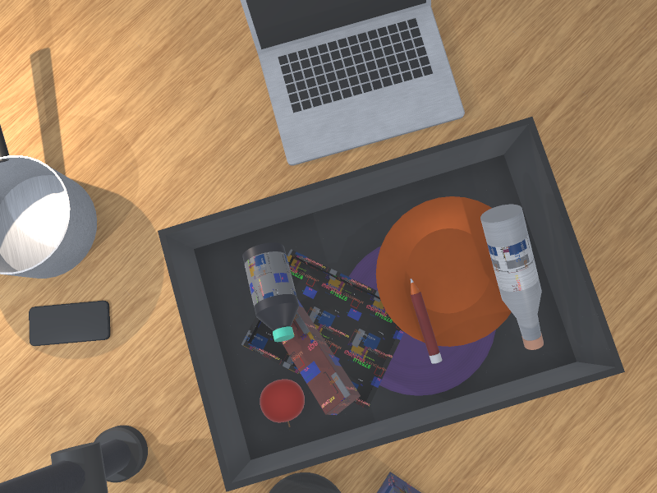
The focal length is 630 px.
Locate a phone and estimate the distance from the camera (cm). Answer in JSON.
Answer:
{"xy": [69, 323], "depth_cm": 112.4}

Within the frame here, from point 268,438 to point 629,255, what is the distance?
2.298 ft

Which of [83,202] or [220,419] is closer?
[220,419]

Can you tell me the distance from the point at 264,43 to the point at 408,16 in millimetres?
269

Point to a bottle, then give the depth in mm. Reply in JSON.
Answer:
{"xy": [515, 268], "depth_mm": 921}

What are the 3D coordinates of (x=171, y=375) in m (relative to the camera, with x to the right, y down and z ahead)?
(-0.276, 0.226, 1.111)

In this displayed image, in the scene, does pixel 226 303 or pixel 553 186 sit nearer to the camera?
pixel 553 186

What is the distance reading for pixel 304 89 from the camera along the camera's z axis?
3.794 ft

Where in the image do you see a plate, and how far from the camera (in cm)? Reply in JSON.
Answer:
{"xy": [441, 272], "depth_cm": 99.8}

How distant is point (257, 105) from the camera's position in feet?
3.84

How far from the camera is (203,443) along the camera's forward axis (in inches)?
43.02

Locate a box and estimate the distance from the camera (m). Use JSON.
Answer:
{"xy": [319, 366], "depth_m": 0.933}

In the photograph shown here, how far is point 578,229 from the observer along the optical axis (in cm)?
110.9

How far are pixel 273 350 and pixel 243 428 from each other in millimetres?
172

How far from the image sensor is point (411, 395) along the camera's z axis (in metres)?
1.08

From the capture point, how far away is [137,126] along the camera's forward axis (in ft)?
3.86

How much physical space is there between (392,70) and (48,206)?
0.68 m

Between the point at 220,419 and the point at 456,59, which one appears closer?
the point at 220,419

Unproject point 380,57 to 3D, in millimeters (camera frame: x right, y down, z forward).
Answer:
(95, -344, 1157)

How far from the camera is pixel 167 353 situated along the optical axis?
43.95 inches

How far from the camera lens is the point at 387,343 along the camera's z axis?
1.01 m
